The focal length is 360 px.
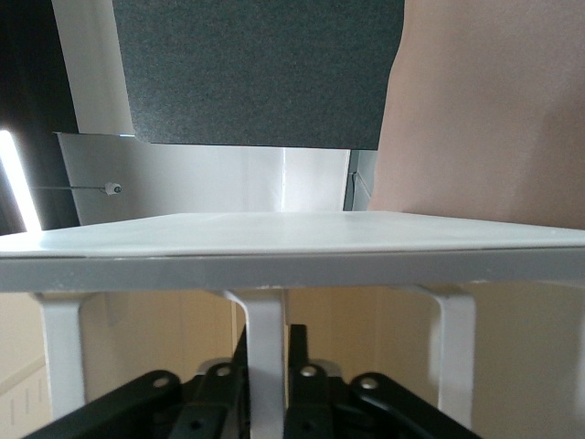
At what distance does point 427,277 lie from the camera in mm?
115

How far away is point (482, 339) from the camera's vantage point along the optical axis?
169 mm

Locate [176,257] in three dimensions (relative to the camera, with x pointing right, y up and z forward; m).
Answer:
(-0.038, -0.011, 0.112)

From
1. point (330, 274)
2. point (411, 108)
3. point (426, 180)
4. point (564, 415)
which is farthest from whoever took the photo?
point (411, 108)

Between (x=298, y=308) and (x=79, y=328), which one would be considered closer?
(x=79, y=328)

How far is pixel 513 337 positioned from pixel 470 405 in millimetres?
63

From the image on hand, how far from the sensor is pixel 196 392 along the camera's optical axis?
10.7cm

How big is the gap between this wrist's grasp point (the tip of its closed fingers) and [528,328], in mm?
120

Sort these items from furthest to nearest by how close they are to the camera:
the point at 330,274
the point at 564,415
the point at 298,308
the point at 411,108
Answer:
1. the point at 411,108
2. the point at 298,308
3. the point at 564,415
4. the point at 330,274

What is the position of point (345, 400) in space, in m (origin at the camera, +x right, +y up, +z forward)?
(0.016, -0.055, 0.110)

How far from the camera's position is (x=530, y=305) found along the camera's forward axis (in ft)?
0.53

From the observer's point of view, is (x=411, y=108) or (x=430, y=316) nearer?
(x=430, y=316)

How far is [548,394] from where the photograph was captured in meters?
0.16

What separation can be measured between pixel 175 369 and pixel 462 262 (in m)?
0.16

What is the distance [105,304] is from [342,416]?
93 mm

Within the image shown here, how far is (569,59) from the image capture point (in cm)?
19.3

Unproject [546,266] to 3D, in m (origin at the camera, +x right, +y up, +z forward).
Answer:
(0.082, -0.014, 0.114)

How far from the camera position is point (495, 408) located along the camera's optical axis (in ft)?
0.58

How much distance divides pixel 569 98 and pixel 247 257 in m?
0.20

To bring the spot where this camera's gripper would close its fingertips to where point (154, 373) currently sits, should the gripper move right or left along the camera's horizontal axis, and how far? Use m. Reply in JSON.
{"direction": "left", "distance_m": 0.035}

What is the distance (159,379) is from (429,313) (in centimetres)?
9.8

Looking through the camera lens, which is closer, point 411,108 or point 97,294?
point 97,294

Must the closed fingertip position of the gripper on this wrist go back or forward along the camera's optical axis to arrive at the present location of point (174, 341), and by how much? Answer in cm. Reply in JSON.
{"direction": "forward", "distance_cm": 2.7}

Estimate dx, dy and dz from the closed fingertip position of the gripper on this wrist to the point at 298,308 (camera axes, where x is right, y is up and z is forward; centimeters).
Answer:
(1.3, -0.1, 9.9)

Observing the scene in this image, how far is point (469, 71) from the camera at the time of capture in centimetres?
29.7

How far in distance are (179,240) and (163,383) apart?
0.172 feet

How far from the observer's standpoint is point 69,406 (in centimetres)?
11.7
